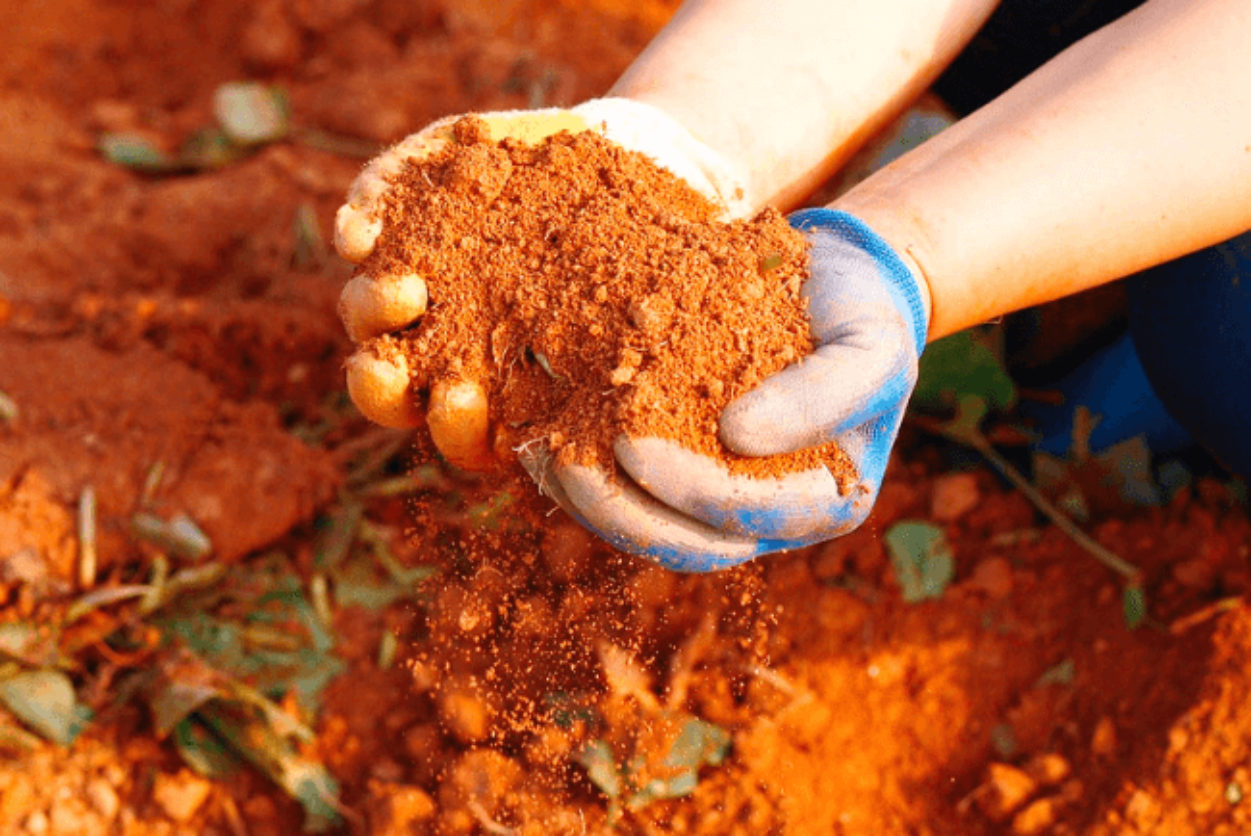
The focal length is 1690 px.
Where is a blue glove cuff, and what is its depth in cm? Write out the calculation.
Position in the image: (880, 255)
Endpoints: (807, 209), (928, 318)
Apparent size = sqrt((928 - 807)**2 + (318 - 209)**2) = 163 px
Actual size ~ 6.8 cm
Depth = focal length * actual size / apparent size = 1690 * 6.8 / 163 = 70.5 cm
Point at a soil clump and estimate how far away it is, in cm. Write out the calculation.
Position in the image: (593, 295)
Endpoints: (385, 210), (851, 465)
Apparent size = sqrt((851 - 385)**2 + (465 - 210)**2) = 531 px
Actual size ~ 21.5 cm
Depth = focal length * actual size / apparent size = 1690 * 21.5 / 531 = 68.4 cm
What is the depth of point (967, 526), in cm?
94.6
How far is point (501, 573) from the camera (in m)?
0.73
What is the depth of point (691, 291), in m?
0.66
